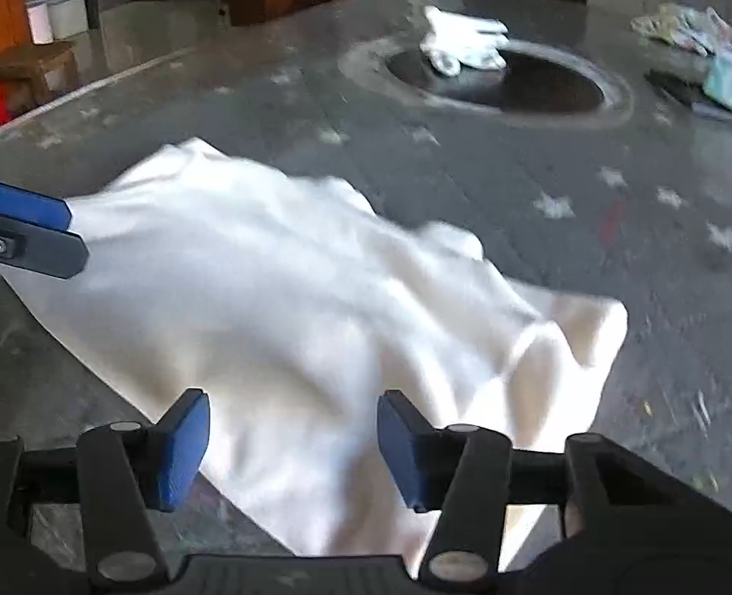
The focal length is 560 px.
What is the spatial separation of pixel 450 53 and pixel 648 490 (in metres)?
0.575

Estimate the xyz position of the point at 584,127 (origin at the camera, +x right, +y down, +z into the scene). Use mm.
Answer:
(194, -143, 448)

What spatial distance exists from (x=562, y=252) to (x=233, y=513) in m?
0.221

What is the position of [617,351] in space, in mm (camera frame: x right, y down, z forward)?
(117, 26, 242)

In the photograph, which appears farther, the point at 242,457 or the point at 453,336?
the point at 453,336

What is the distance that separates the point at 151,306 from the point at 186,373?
0.136 feet

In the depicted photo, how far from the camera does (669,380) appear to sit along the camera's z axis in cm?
22.9

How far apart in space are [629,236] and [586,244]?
3.5 centimetres

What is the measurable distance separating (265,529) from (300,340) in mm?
76

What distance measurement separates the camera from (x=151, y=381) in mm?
188

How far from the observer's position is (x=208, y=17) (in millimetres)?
3585

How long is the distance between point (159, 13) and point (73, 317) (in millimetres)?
4435

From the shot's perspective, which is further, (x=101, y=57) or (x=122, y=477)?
(x=101, y=57)

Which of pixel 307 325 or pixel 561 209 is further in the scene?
pixel 561 209

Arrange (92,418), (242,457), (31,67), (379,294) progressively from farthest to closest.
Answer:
(31,67) > (379,294) > (92,418) > (242,457)

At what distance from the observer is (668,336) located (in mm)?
251

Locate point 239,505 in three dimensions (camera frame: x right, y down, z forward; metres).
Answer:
(-0.038, 0.066, 0.165)

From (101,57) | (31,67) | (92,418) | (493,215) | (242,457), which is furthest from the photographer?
(101,57)

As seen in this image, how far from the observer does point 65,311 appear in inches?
8.41

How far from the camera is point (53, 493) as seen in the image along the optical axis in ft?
0.259

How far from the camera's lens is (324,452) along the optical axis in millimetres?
172

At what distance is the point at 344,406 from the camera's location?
0.188 metres

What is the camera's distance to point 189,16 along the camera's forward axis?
3.608 m
